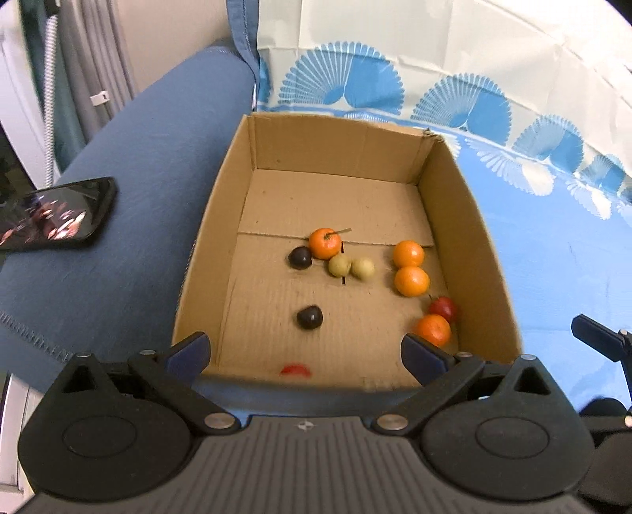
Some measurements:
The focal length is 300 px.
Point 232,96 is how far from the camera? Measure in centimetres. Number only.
43.8
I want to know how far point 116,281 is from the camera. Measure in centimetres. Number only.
21.2
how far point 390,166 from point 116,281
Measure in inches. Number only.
15.7
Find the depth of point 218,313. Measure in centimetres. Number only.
29.5
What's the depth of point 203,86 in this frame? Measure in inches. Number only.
15.7
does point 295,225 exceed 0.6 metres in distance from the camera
Nope
